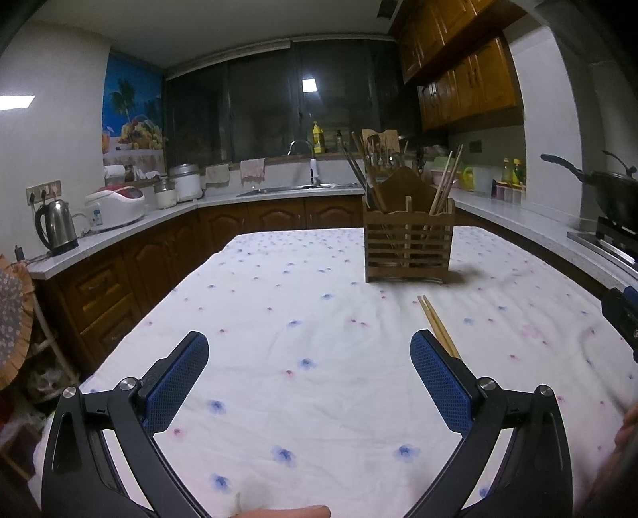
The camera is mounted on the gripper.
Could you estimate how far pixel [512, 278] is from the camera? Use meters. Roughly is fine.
Its depth is about 0.33 m.

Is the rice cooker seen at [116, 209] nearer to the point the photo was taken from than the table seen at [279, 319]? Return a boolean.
False

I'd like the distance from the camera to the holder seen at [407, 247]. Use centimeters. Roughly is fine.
About 36 cm from the camera.

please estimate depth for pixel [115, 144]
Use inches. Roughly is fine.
Around 51 in.

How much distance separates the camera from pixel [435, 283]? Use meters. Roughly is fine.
It's 0.36 m away.

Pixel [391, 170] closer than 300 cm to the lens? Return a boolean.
True

